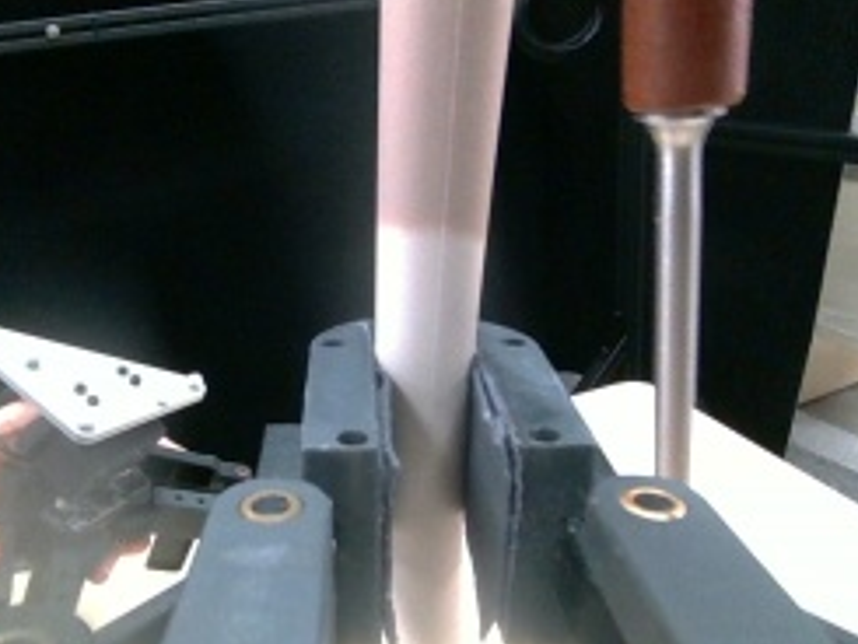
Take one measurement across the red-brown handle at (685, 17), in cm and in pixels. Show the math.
Real size ≈ 1.8 cm
Edges: (625, 17), (751, 17)
Size in the image = 751 - 625 = 126 px
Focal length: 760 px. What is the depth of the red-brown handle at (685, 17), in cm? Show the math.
Depth = focal length × real size / size in the image = 760 × 1.8 / 126 = 10.9 cm
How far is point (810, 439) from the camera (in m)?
1.59
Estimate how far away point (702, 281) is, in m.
1.38
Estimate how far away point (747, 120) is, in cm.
122.1
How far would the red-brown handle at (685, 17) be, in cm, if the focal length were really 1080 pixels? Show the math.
Depth = focal length × real size / size in the image = 1080 × 1.8 / 126 = 15.4 cm
